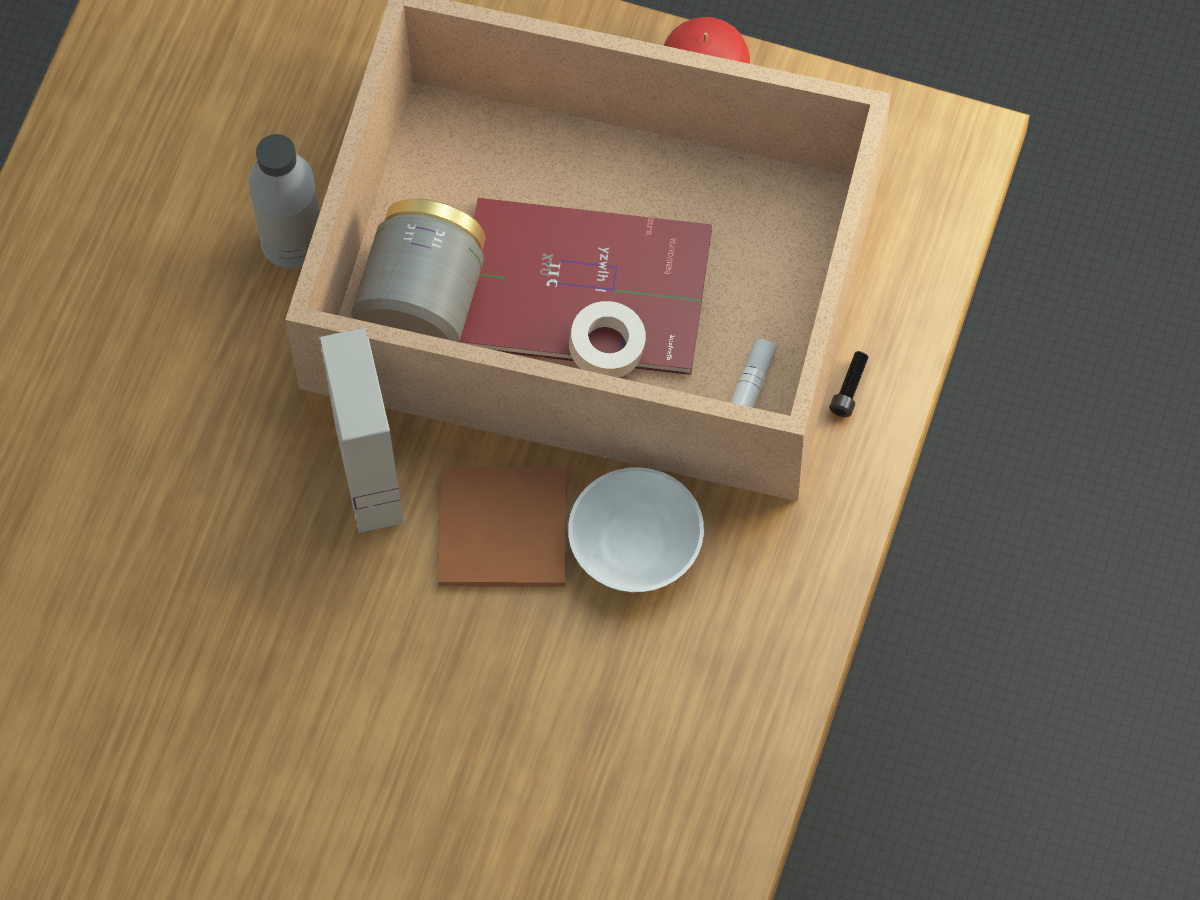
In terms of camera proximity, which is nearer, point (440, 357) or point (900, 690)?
point (440, 357)

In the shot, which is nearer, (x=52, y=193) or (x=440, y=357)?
(x=440, y=357)

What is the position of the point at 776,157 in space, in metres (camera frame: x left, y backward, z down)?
(-0.141, -2.997, -0.234)

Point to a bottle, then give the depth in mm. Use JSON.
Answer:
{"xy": [283, 201], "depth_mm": 2872}

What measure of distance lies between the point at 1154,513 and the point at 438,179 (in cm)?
95.1

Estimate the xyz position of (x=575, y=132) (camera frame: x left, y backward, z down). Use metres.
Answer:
(0.020, -3.012, -0.256)

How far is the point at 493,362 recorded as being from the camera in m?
2.80

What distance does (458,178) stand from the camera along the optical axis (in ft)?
9.83

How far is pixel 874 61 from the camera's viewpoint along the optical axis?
3.83 meters

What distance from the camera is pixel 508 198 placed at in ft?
9.80

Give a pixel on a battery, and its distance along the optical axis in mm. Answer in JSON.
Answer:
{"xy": [754, 373], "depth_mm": 2900}

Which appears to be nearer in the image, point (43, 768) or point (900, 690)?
point (43, 768)

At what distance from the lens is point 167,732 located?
2.80 meters

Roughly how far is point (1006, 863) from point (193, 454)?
38.32 inches

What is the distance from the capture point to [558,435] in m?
2.88

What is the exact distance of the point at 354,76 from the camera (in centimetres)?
304.1

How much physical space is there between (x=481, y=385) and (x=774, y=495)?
0.24 metres

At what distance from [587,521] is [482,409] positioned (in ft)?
0.39

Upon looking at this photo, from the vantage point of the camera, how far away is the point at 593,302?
9.630ft
